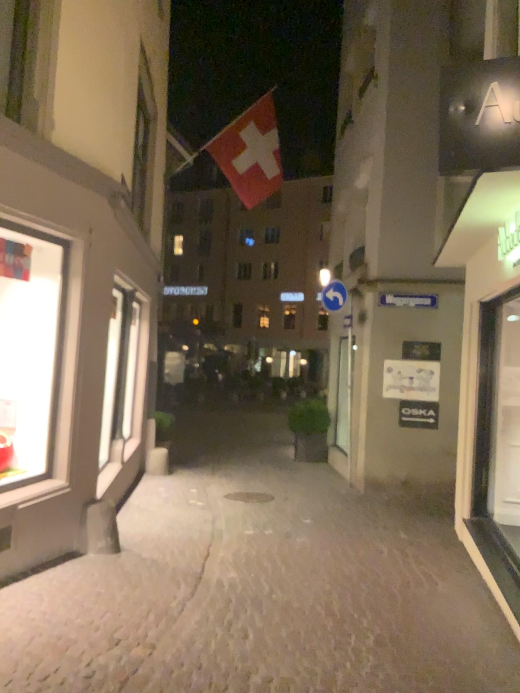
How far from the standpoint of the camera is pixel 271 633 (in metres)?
3.76

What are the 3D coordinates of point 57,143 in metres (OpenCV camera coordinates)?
(-1.59, -1.53, 4.59)

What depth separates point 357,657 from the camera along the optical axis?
3457mm

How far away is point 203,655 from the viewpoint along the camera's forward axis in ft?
11.3

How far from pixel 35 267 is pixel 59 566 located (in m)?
2.39

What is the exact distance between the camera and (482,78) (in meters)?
1.92

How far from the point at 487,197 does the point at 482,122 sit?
6.63ft

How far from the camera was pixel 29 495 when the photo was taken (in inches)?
177

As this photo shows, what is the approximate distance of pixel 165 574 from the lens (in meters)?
4.78

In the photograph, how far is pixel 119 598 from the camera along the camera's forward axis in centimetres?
420

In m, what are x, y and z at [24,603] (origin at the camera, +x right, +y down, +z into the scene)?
(-1.57, 1.77, 3.92)

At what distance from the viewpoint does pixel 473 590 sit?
182 inches

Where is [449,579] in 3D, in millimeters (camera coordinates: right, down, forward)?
(1573, 1985, 4828)

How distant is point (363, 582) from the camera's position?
15.5 ft
